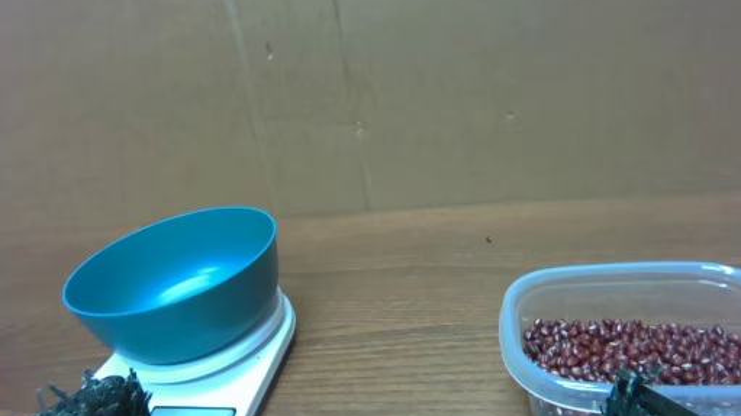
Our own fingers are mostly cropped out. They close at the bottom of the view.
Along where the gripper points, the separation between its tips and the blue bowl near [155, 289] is 29.8 centimeters.
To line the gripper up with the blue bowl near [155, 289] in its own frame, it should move 20.9 centimeters to the left and 15.9 centimeters down.
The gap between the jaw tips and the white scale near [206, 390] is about 29.1 centimeters.
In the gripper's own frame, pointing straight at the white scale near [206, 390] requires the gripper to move down.
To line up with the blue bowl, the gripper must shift left.
